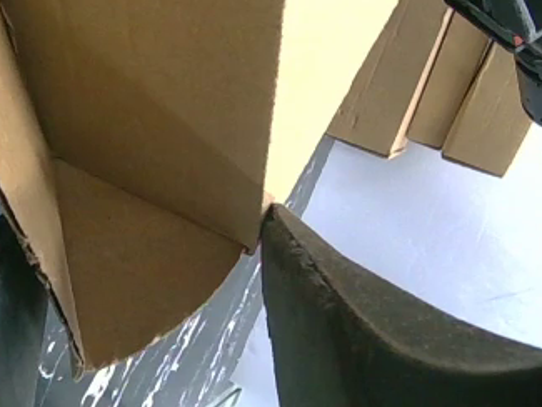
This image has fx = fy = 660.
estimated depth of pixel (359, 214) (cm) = 70
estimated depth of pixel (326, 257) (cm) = 11
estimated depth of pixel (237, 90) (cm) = 10
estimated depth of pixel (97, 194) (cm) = 14
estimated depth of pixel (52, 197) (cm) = 13
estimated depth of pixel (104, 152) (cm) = 13
